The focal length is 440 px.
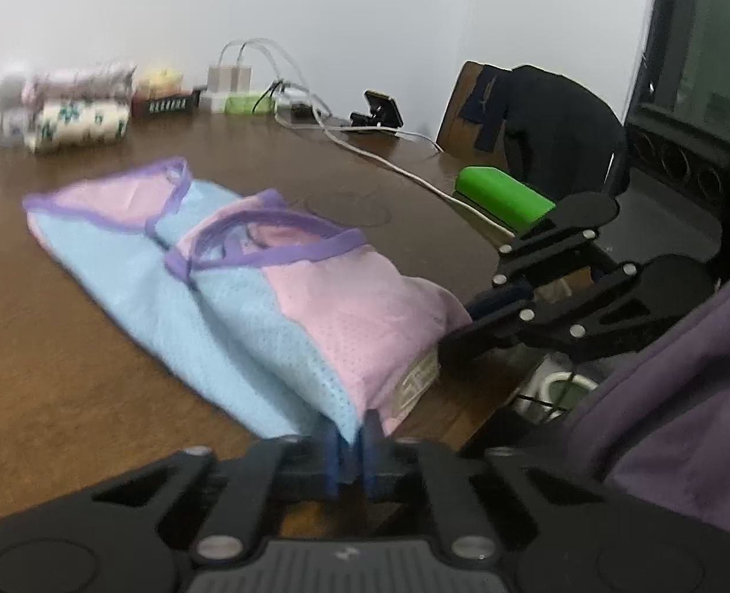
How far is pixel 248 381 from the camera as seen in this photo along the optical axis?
0.576 ft

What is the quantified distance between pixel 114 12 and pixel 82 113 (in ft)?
1.035

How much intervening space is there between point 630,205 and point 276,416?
23.5cm

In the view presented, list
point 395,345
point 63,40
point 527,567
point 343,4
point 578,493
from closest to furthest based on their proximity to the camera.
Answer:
point 527,567 < point 578,493 < point 395,345 < point 63,40 < point 343,4

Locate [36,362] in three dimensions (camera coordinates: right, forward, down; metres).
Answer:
(-0.157, 0.163, 0.030)

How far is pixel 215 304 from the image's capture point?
0.620ft

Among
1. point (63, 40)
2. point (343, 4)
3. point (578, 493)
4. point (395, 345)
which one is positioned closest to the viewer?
point (578, 493)

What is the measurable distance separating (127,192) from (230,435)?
26.4 cm

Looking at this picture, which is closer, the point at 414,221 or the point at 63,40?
the point at 414,221

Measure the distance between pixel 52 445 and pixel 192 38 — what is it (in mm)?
832

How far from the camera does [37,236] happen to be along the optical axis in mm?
253

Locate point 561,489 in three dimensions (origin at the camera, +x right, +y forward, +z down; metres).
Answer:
(0.040, 0.075, 0.038)

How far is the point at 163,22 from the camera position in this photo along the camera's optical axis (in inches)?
25.02

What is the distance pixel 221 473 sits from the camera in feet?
0.285

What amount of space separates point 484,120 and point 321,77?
0.418 metres

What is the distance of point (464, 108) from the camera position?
3.395ft

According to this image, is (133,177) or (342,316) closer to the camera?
(342,316)

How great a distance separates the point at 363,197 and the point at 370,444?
1.056ft

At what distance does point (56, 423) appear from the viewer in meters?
0.140

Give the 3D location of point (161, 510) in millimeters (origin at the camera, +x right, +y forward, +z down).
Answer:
(-35, 63, 37)

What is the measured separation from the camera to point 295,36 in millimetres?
859

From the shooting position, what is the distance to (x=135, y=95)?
628 millimetres

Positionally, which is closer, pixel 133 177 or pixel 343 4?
pixel 133 177
